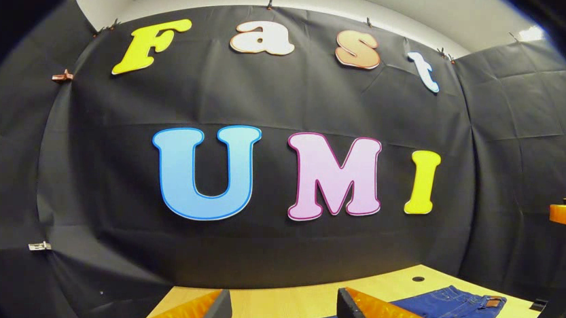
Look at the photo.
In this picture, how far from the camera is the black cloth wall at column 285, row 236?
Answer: Close to 65.1cm.
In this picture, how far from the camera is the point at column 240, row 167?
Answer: Close to 64.3cm.
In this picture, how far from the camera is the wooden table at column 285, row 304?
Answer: Close to 53.9cm.
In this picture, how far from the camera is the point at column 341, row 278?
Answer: Close to 66.9cm.
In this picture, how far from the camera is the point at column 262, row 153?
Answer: Close to 66.8cm.
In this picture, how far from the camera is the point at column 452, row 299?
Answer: Close to 40.5cm.
